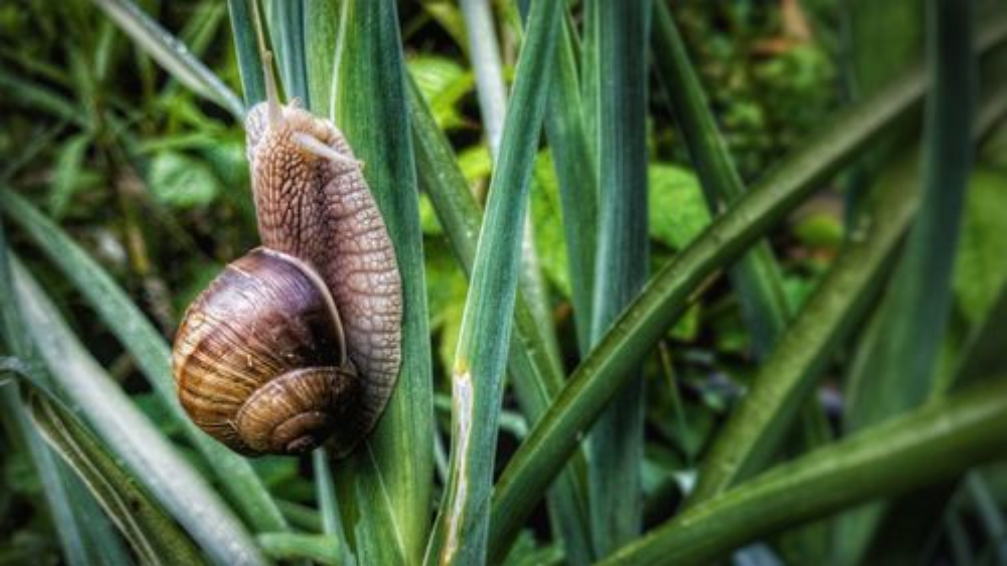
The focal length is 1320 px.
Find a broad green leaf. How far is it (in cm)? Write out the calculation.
Pixel: (679, 291)
Edges: (490, 536), (917, 69)
Span in pixels = √((917 − 490)² + (536 − 69)²) = 633 px
Actual span ≈ 12.5 cm
Depth = focal length × actual span / span in pixels = 1320 × 12.5 / 633 = 26.1 cm
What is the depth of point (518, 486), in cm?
26.5
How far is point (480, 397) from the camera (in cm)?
24.3
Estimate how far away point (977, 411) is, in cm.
19.9
